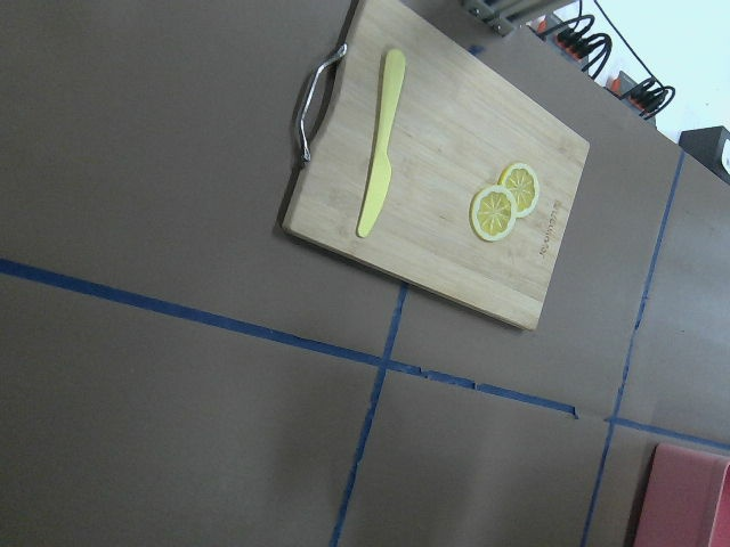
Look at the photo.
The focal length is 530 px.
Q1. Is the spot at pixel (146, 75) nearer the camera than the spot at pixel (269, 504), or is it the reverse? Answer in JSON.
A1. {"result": "spot at pixel (146, 75)"}

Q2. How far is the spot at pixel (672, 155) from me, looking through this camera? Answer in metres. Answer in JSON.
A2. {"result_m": 0.756}

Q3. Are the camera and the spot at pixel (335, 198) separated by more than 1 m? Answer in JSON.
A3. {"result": false}

